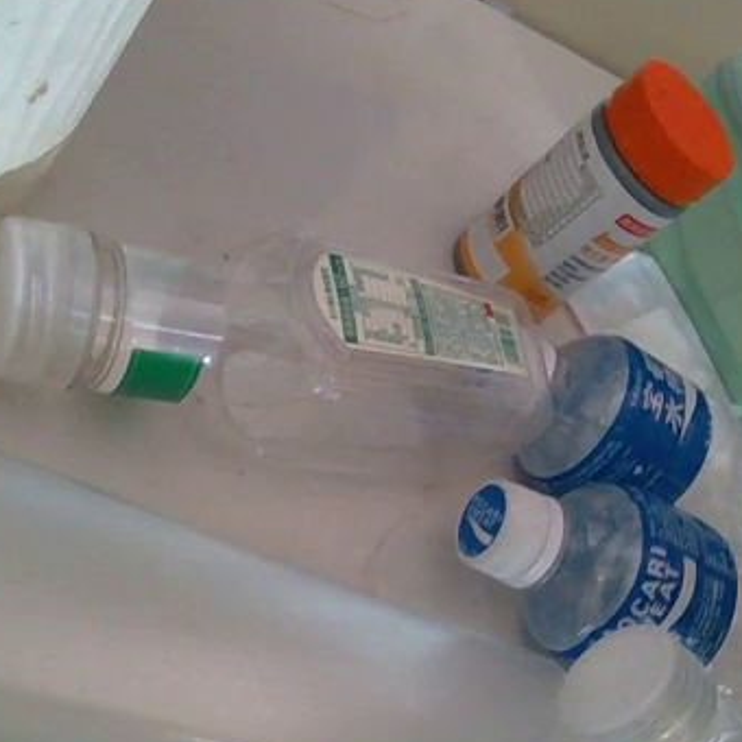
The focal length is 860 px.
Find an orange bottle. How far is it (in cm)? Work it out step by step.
Pixel: (653, 149)
Edges: (551, 148), (636, 245)
Size in pixels = sqrt((636 - 551)^2 + (245 - 148)^2) = 129 px
Physical size: about 4.9 cm
Depth = focal length * physical size / size in pixels = 860 * 4.9 / 129 = 32.7 cm
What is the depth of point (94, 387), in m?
0.22
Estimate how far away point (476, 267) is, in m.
0.36
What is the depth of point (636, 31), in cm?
59.0
